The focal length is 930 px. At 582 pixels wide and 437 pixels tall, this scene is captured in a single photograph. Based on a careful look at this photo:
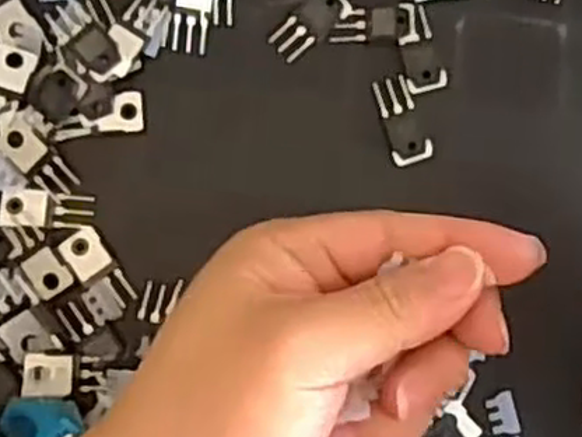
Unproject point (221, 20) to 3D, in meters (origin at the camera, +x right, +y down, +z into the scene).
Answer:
(-0.027, -0.079, 0.376)

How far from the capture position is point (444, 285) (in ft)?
0.845

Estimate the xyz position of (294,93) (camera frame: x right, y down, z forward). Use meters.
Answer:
(0.002, -0.050, 0.373)

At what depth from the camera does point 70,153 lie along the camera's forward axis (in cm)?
36.8

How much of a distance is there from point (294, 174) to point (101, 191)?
0.075 meters

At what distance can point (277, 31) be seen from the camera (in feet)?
1.233

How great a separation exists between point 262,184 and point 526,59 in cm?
11.7

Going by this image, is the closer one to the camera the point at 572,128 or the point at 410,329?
the point at 410,329

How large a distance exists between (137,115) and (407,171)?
0.355 feet

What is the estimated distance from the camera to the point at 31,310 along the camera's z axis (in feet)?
1.181

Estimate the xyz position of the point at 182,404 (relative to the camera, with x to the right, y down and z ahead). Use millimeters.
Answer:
(-28, 48, 246)

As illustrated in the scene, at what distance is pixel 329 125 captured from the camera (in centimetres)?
37.2

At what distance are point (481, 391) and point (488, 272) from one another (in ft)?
0.347

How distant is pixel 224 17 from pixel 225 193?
0.231ft

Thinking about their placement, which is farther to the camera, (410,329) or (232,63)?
(232,63)

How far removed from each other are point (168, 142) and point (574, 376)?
183mm

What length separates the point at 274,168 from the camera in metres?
0.373

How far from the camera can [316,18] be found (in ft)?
1.228

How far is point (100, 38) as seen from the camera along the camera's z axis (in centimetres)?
37.1

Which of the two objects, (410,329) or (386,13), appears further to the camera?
(386,13)

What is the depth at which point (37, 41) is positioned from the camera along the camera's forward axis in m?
0.375
